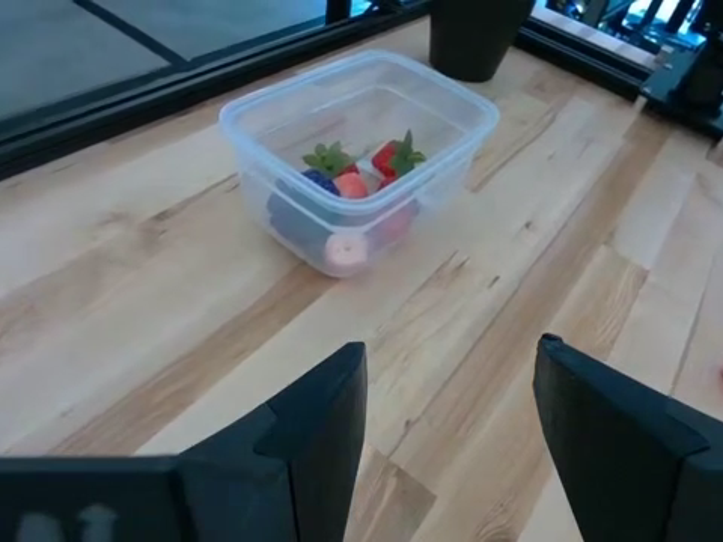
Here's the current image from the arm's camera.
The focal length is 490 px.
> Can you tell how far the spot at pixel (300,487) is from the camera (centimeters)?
~6.3 cm
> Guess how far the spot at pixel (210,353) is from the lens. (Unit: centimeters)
~28.5 cm
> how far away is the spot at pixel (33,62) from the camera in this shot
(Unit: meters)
~2.036 m
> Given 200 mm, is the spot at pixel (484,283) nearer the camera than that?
no
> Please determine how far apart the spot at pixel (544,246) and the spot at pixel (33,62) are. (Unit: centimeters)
~233.3 cm
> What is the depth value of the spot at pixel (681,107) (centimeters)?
~54.3 cm
